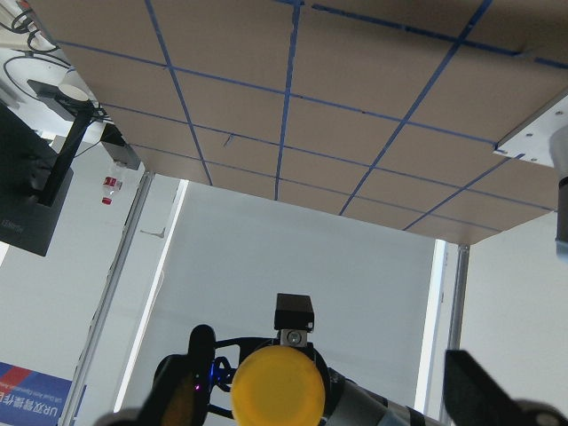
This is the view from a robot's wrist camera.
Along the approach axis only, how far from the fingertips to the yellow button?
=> Roughly 147 millimeters.
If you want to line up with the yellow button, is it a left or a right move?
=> Left.
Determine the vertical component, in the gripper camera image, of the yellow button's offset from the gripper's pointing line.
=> 81 millimeters down.
